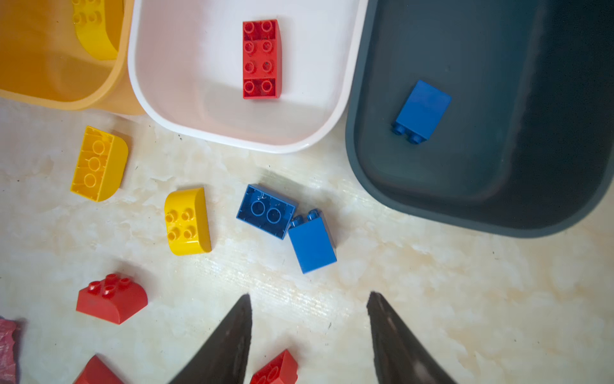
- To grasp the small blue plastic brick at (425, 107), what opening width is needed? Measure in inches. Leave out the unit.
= 1.3
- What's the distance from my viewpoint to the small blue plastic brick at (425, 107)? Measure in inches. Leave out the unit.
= 7.2
